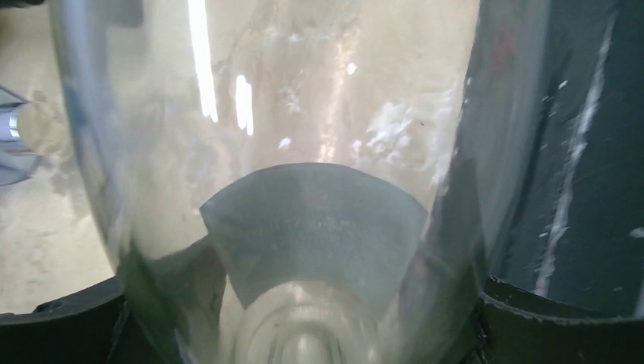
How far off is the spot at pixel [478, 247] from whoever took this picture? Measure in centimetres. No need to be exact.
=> 20
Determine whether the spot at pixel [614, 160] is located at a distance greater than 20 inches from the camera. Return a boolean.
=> False
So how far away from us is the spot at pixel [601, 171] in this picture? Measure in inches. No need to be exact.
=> 7
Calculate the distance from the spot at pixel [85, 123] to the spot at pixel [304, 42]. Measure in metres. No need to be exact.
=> 0.19
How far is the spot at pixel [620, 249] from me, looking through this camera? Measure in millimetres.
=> 181
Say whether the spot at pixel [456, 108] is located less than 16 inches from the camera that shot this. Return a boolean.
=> True
